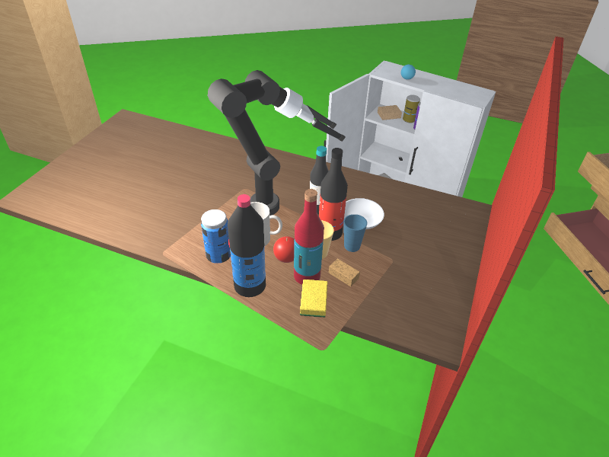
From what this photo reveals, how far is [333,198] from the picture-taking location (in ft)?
4.587

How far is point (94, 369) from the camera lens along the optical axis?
1968 millimetres

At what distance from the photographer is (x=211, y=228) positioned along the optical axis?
1333 mm

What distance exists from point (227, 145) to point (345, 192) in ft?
2.113

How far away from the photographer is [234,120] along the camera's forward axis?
4.303 feet

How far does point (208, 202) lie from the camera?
162.5 centimetres

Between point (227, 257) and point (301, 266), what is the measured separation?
0.234 m

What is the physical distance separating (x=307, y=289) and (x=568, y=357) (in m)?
1.362

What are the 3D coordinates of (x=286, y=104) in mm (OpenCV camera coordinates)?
(-52, -359, 1445)

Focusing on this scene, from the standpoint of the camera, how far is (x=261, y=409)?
186.6 centimetres

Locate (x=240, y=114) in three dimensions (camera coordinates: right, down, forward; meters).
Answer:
(-0.168, -0.298, 1.304)

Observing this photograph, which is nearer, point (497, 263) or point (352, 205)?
point (497, 263)

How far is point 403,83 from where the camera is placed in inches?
89.67

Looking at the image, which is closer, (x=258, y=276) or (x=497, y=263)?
(x=497, y=263)

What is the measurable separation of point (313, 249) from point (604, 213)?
177.2 centimetres

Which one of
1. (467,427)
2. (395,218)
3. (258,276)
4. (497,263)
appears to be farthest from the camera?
(467,427)

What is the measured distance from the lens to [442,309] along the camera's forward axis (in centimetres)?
133.5

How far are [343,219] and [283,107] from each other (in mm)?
373

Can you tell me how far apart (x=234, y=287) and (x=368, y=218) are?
0.495 metres

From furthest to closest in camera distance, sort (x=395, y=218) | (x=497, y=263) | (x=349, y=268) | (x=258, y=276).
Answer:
(x=395, y=218)
(x=349, y=268)
(x=258, y=276)
(x=497, y=263)

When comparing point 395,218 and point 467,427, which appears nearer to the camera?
point 395,218

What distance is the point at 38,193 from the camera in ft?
5.359

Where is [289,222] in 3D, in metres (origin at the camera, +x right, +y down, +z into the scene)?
(-0.047, -0.020, 1.568)
